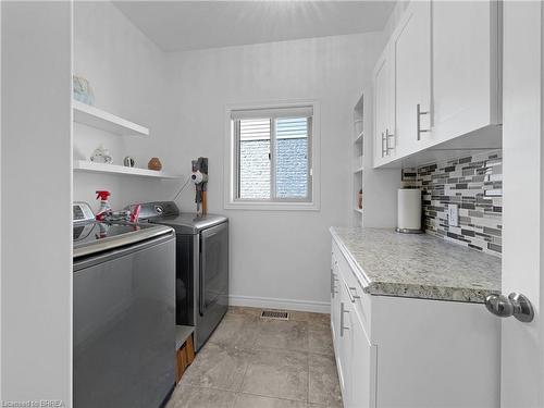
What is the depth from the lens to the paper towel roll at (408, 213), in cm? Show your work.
Edges: (409, 188), (409, 232)
Actual size across the line of sight ~ 30.8 cm
Apparent size = 232 - 188 = 44 px
Focal length ~ 260 px
Depth = focal length * actual size / apparent size = 260 * 30.8 / 44 = 182.0 cm
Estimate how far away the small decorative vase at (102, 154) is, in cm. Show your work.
Edges: (89, 158), (112, 158)
Actual size across the line of sight ~ 16.9 cm
Apparent size = 112 - 89 = 23 px
Depth = focal length * actual size / apparent size = 260 * 16.9 / 23 = 191.0 cm
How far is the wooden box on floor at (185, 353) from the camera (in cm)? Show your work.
Edges: (178, 325), (178, 381)
Actual size across the line of sight ~ 37.4 cm
Apparent size = 381 - 325 = 56 px
Depth = focal length * actual size / apparent size = 260 * 37.4 / 56 = 173.6 cm
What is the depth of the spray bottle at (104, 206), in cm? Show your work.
Edges: (101, 189), (101, 219)
Actual size across the line of sight ~ 21.0 cm
Apparent size = 219 - 189 = 30 px
Depth = focal length * actual size / apparent size = 260 * 21.0 / 30 = 182.0 cm
